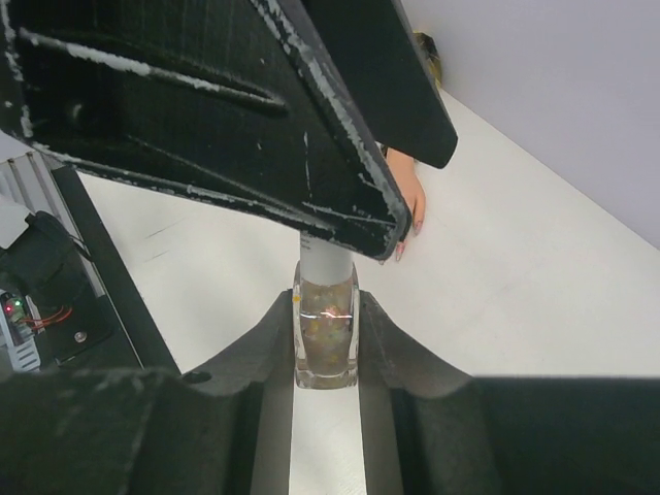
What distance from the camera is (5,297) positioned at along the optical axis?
1.802ft

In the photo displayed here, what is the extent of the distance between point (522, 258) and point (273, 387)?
622 millimetres

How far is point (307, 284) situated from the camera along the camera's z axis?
0.386 ft

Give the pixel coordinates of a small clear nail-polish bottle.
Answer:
(327,334)

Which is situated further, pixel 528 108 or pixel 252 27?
pixel 528 108

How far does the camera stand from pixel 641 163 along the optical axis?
604mm

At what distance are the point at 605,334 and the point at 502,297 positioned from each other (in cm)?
14.6

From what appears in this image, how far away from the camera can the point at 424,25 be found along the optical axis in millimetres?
807

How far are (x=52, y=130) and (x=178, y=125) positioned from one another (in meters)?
0.026

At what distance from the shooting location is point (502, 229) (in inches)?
25.65

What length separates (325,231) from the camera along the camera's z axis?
0.089 m

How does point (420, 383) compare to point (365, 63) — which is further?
point (365, 63)

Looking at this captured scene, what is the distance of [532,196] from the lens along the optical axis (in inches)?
27.31

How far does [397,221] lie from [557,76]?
718 millimetres

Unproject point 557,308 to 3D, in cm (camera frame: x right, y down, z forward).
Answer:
(32.6, 8.1, 57.6)

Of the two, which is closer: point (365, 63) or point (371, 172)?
point (371, 172)

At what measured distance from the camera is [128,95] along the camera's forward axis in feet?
0.279

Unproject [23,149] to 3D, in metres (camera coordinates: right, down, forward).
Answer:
(-0.536, -0.180, 0.693)
